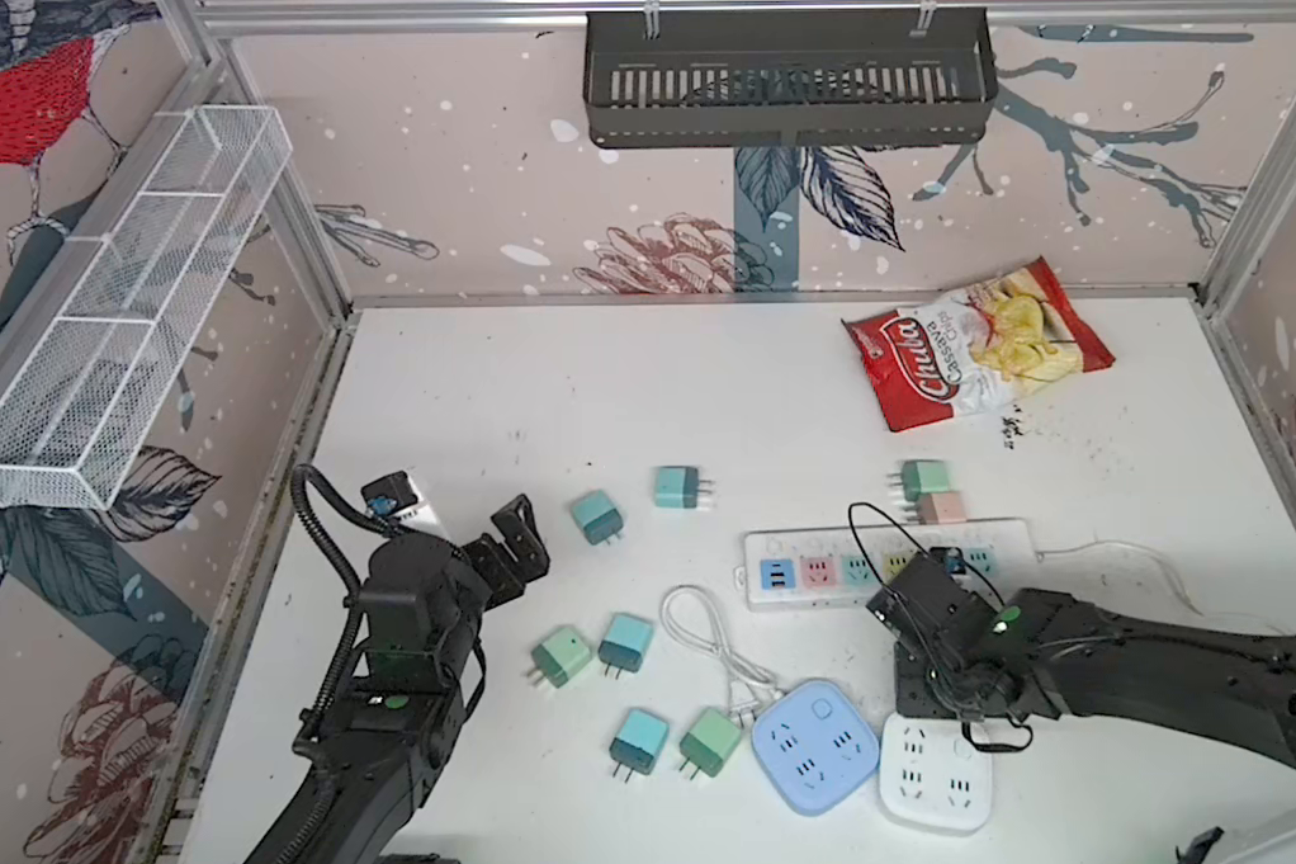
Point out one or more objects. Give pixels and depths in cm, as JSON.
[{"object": "white wire mesh shelf", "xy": [62, 434], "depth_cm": 71.0}, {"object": "red cassava chips bag", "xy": [958, 352], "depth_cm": 112.2}, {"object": "black hanging wire basket", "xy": [654, 80], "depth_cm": 95.6}]
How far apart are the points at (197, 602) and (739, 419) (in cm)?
62.0
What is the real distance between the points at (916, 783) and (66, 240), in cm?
86.8
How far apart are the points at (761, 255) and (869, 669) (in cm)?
56.5
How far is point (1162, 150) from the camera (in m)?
1.109
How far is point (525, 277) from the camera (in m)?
1.256
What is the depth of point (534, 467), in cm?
107.1
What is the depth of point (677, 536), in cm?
100.2
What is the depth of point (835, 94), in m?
1.068
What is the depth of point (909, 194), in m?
1.163
